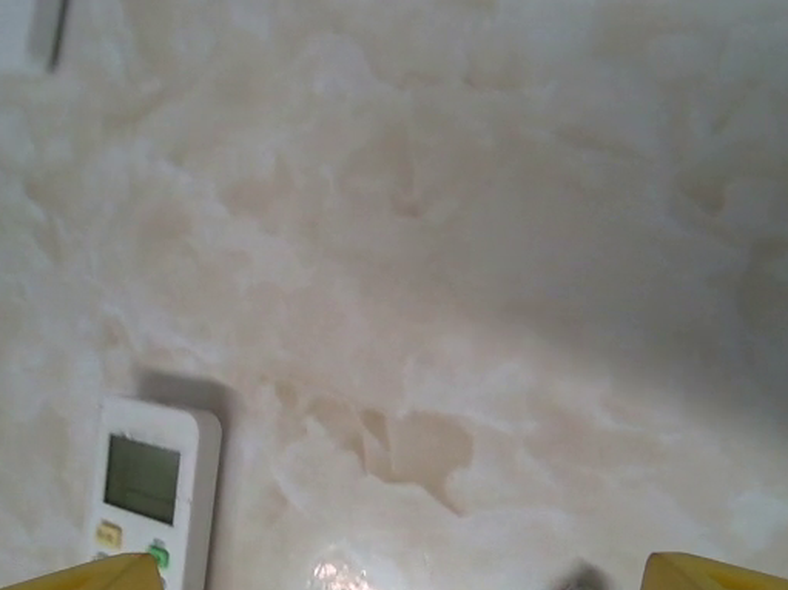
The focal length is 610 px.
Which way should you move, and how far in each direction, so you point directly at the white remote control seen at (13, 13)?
7.0 in to the left, 3.7 in up
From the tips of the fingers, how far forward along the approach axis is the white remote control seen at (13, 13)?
about 9.9 in
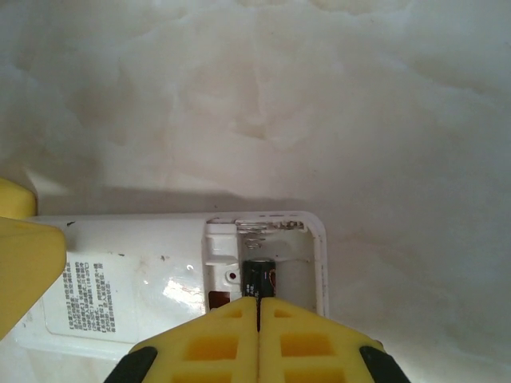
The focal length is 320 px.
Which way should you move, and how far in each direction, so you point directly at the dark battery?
0.0 in to the right, 0.4 in up
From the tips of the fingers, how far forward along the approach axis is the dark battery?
about 0.3 in
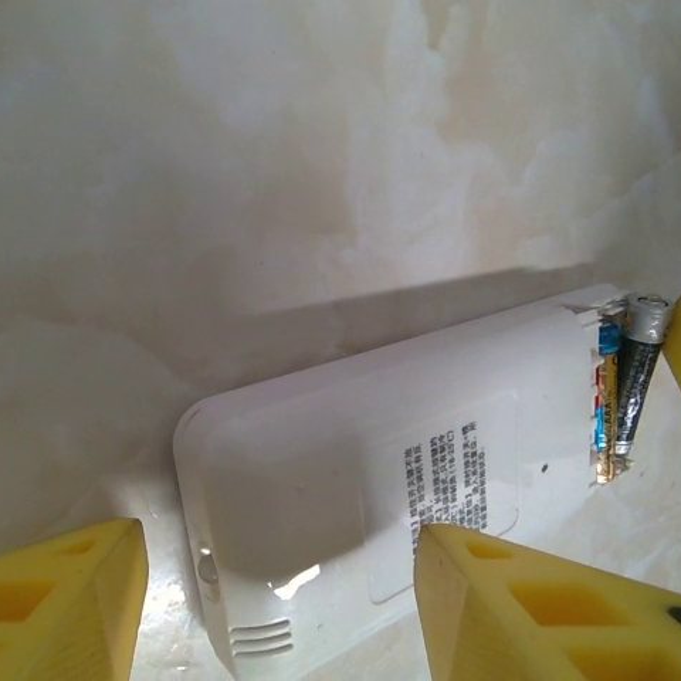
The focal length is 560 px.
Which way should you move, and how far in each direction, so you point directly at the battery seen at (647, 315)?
3.5 in to the right, 0.8 in up
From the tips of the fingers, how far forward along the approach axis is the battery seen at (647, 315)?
about 2.2 in
